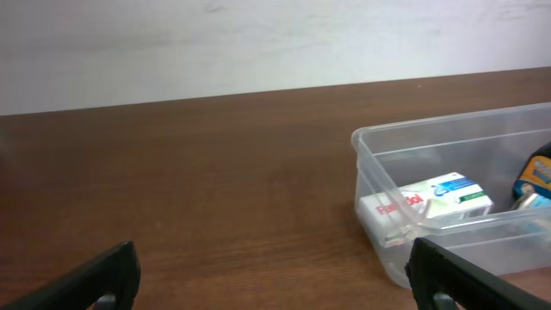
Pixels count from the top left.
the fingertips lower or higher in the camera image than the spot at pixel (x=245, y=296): higher
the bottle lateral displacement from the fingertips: right: 0.265 m
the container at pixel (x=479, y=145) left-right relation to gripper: right
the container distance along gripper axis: 0.222 m
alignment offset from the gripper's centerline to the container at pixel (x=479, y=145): right: 0.234 m; down: 0.057 m
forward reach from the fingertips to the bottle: 0.175 m
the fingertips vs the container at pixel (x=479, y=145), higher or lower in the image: lower
